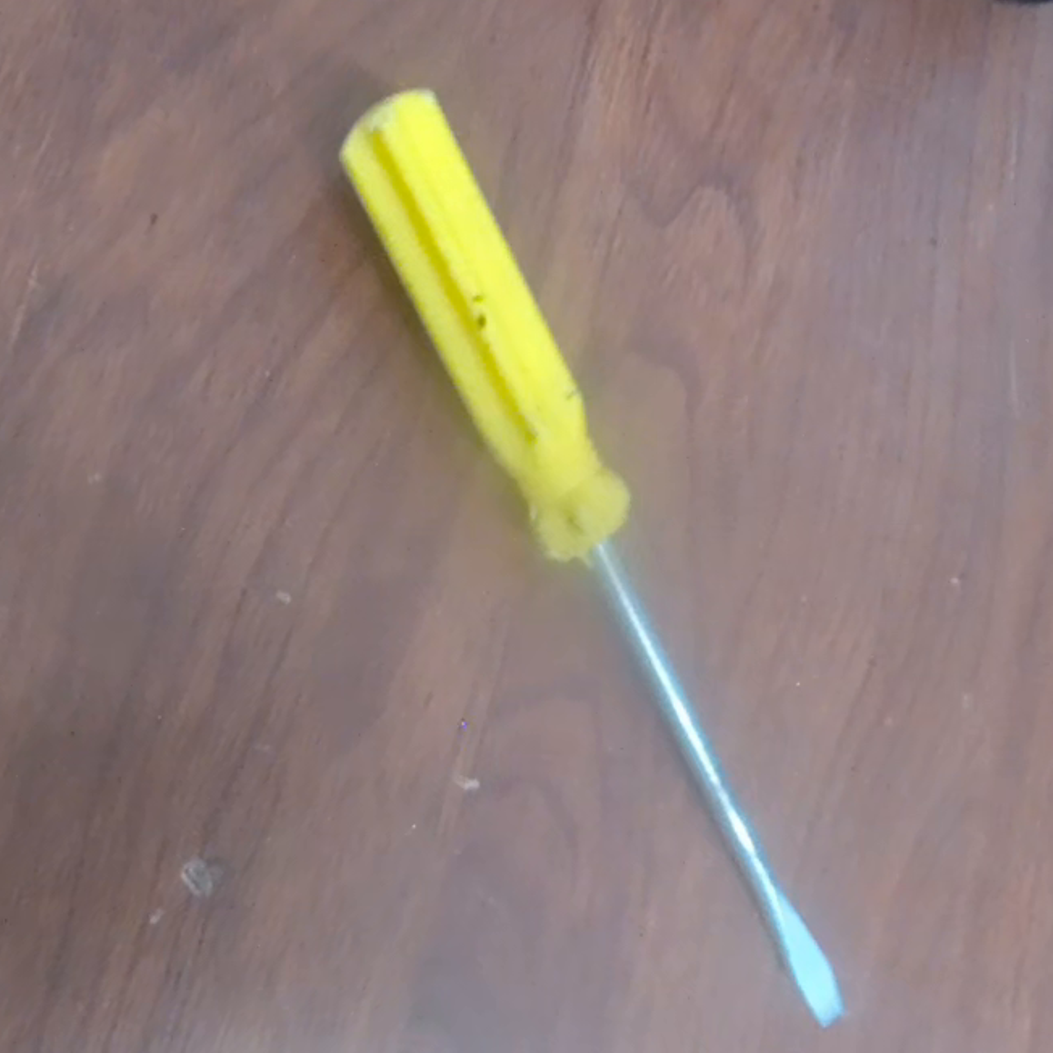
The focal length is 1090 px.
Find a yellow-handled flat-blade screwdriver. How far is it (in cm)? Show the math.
Position in the image: (404, 159)
Edges: (376, 106), (834, 1021)
Size in pixels = sqrt((834 - 376)^2 + (1021 - 106)^2) = 1023 px
True size: about 16.4 cm
Depth = focal length * true size / size in pixels = 1090 * 16.4 / 1023 = 17.5 cm
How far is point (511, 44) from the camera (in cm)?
18.5
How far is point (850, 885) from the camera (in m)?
0.201
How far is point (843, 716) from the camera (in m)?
0.201
